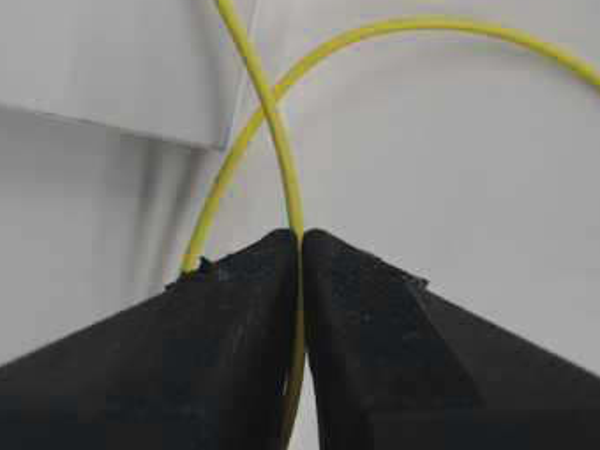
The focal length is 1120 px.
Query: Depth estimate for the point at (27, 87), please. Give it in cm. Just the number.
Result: 18.0
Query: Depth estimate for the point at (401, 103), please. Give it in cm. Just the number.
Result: 20.4
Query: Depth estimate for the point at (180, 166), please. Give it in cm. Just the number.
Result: 19.7
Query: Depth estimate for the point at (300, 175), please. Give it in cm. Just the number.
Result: 20.4
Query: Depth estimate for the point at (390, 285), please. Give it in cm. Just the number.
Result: 12.4
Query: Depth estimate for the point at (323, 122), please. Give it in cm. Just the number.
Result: 20.3
